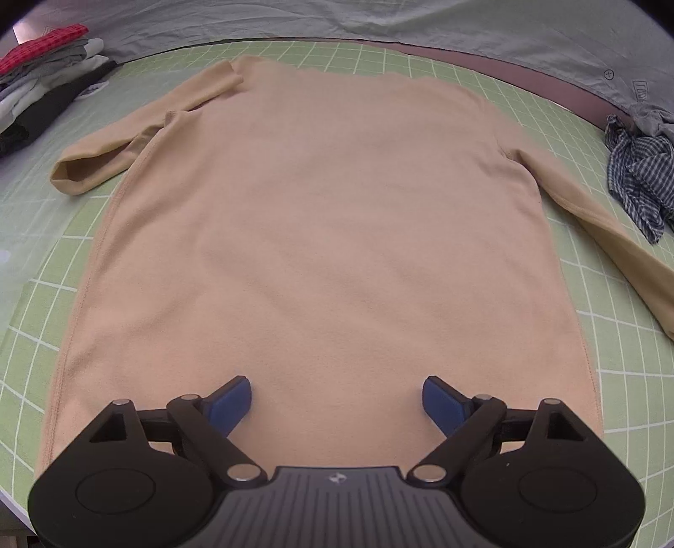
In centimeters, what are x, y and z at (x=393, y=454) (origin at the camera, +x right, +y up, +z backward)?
(2.9, -7.4, -14.4)

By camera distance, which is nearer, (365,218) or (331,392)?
(331,392)

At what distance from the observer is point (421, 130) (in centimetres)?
26.7

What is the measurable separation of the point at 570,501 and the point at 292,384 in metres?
0.136

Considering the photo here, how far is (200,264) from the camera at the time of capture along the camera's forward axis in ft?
0.615

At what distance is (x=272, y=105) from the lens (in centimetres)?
27.3

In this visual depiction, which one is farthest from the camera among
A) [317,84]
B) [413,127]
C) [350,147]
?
[317,84]

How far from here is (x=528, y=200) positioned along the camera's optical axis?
0.232 metres

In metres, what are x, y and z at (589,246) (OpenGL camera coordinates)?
(0.240, 0.057, -0.221)

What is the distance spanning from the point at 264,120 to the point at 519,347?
11.39 inches

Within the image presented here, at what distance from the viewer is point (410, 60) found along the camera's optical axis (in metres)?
0.368

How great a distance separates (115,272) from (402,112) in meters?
0.306

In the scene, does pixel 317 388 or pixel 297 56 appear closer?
pixel 317 388

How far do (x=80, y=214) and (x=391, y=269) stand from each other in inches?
10.70

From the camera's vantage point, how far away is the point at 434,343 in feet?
0.559

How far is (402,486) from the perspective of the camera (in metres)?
0.056

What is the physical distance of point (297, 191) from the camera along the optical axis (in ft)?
0.701

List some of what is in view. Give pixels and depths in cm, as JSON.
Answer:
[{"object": "green grid mat", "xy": [295, 55], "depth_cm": 35.3}, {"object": "tan shirt", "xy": [328, 236], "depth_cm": 19.8}]
